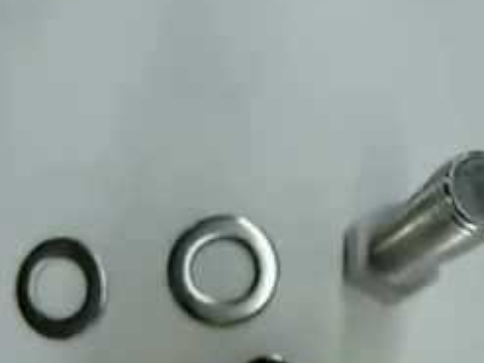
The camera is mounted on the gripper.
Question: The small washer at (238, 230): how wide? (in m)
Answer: 0.035 meters

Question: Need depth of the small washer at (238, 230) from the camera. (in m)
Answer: 0.138 meters

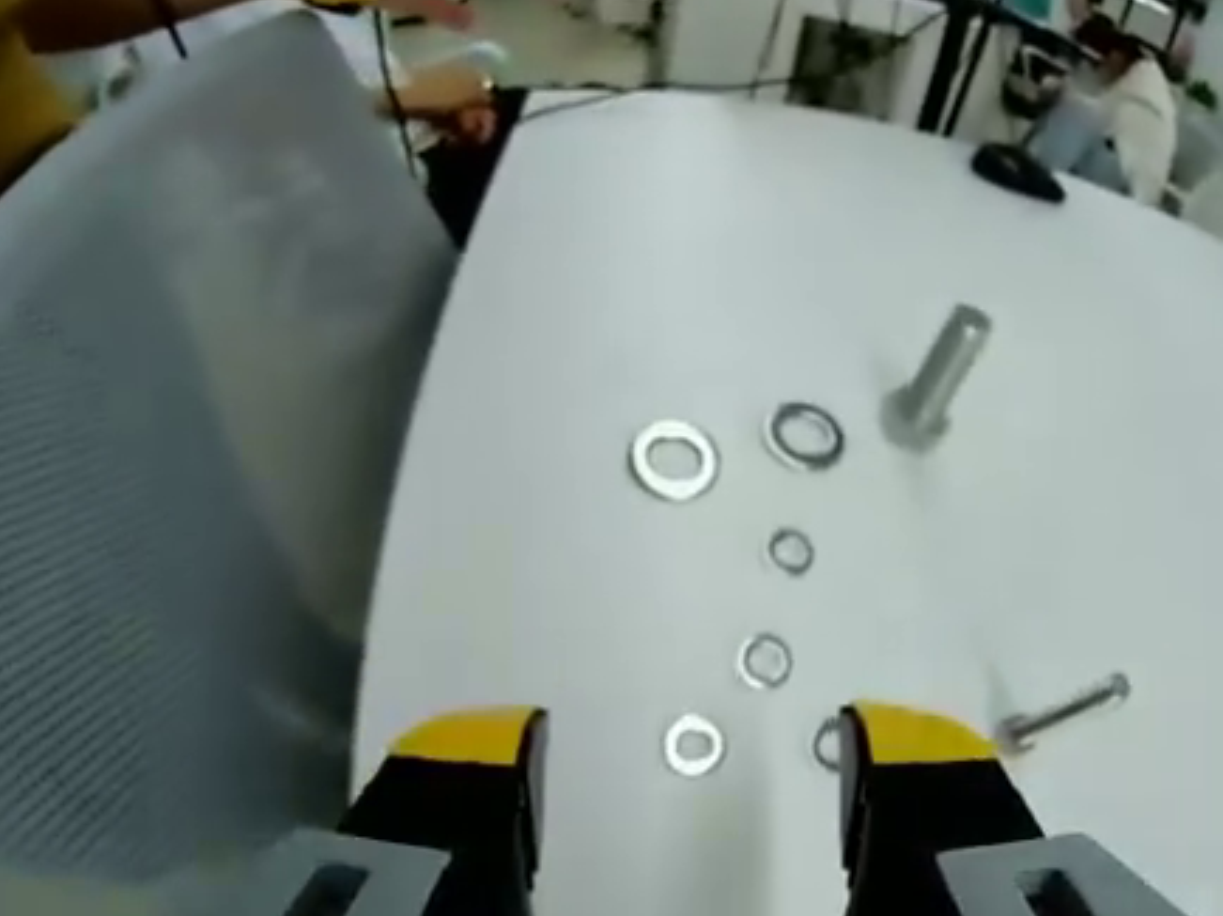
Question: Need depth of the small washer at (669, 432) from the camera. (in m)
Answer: 0.242 meters

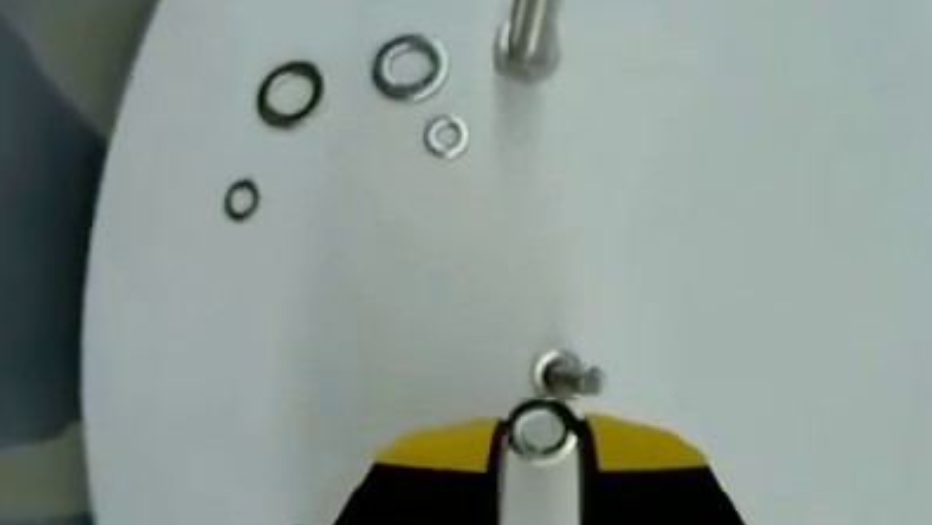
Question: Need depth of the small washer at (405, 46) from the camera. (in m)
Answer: 0.227 meters

